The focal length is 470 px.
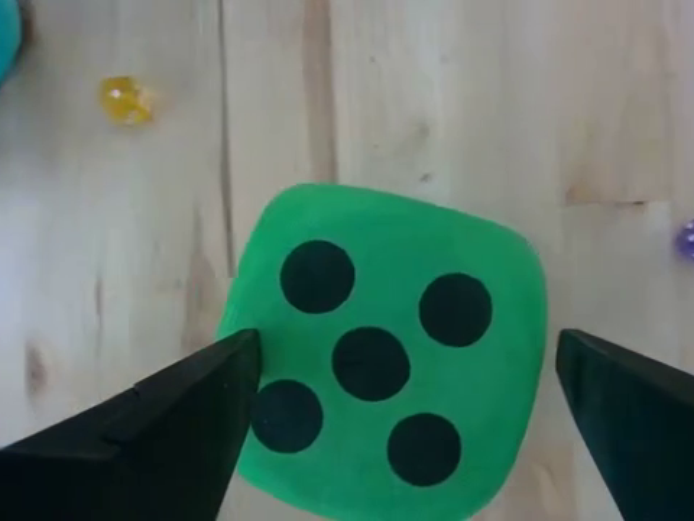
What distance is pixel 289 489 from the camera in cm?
10.7

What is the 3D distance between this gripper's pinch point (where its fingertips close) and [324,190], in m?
0.04

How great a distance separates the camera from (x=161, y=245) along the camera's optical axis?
192mm

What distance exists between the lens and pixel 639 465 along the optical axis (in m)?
0.08

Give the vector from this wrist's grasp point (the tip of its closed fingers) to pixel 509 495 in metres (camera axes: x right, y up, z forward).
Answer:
(0.048, -0.072, 0.070)

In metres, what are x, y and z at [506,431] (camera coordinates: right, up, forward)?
(0.037, -0.040, 0.106)

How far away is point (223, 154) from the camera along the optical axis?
7.52 inches

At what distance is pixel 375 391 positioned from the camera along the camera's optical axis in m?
0.10

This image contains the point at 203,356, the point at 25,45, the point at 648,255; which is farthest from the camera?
the point at 25,45

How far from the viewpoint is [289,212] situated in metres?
0.11

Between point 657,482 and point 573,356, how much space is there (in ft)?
0.10

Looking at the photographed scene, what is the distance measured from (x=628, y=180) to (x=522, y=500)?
0.13 meters

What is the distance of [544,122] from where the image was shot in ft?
0.60

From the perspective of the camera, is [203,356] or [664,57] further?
[664,57]

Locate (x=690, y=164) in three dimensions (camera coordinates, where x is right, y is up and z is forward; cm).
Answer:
(13.6, 3.8, 17.7)

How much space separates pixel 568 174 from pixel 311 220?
0.12 m

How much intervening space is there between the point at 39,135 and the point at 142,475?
0.606 feet

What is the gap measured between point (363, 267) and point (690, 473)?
0.227 ft

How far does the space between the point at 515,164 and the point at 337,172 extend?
0.232 feet

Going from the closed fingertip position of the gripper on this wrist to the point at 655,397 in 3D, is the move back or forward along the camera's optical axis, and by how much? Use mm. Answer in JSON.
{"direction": "back", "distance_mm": 36}

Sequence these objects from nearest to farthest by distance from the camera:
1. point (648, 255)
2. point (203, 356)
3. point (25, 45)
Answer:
point (203, 356), point (648, 255), point (25, 45)

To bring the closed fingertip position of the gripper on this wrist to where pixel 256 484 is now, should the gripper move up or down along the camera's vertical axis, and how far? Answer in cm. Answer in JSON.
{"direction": "down", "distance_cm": 3.2}

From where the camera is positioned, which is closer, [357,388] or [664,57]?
[357,388]

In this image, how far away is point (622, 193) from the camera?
0.18 metres

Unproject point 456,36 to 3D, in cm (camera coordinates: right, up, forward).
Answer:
(4.4, 9.0, 18.6)

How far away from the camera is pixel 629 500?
80mm

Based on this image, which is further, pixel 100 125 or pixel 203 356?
pixel 100 125
